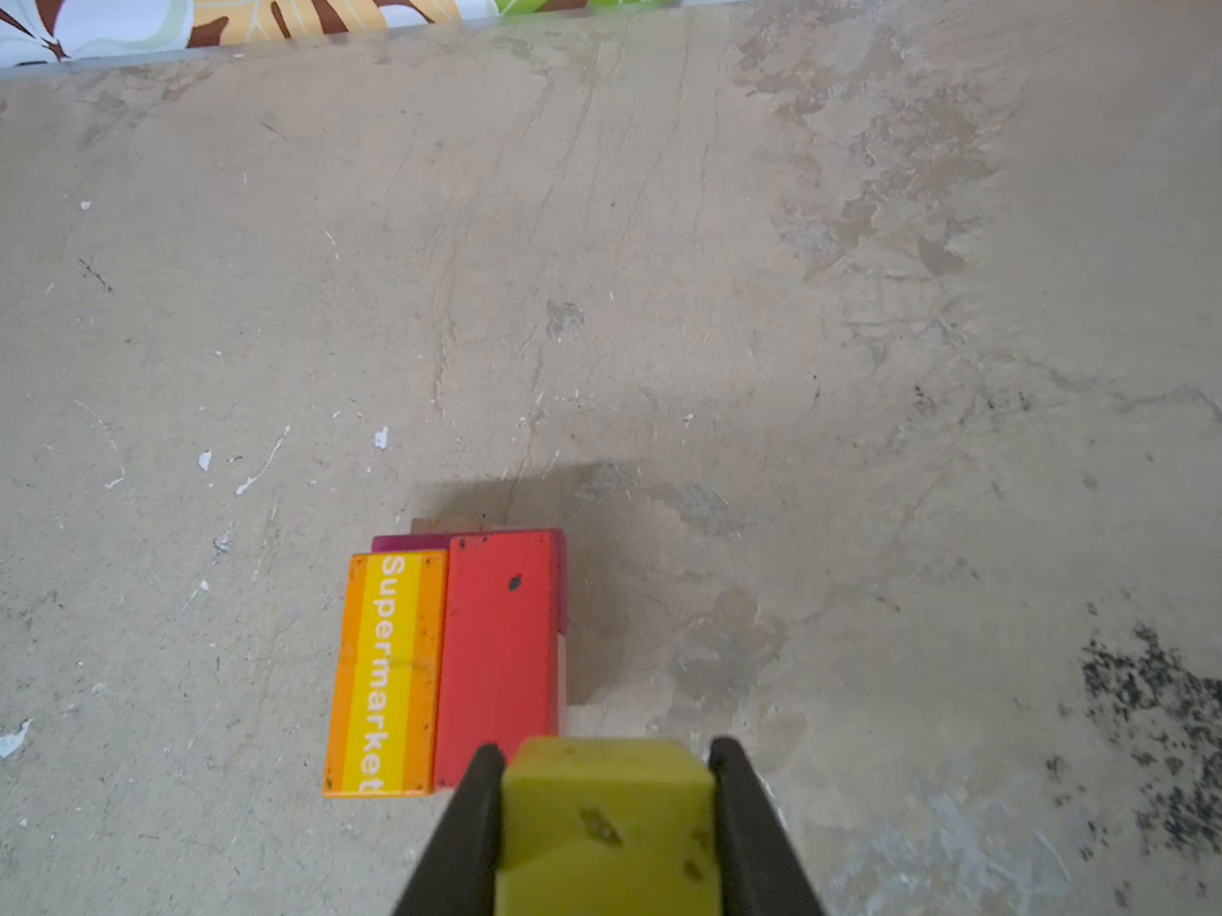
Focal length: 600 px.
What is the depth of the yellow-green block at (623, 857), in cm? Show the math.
Real span ≈ 2.7 cm
Edge pixels: (501, 857), (716, 857)
Span in pixels = 716 − 501 = 215 px
Distance from the camera = focal length × real span / span in pixels = 600 × 2.7 / 215 = 7.5 cm
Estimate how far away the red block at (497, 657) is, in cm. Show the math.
Real span ≈ 3.2 cm
Edge pixels: (442, 654), (563, 662)
Span in pixels = √((563 − 442)² + (662 − 654)²) = 121 px
Distance from the camera = focal length × real span / span in pixels = 600 × 3.2 / 121 = 15.9 cm
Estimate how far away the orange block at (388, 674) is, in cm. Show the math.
Real span ≈ 2.8 cm
Edge pixels: (338, 671), (438, 677)
Span in pixels = √((438 − 338)² + (677 − 671)²) = 100 px
Distance from the camera = focal length × real span / span in pixels = 600 × 2.8 / 100 = 16.8 cm
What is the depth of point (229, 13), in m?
0.358
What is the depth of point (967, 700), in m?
0.185
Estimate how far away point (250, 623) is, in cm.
21.3
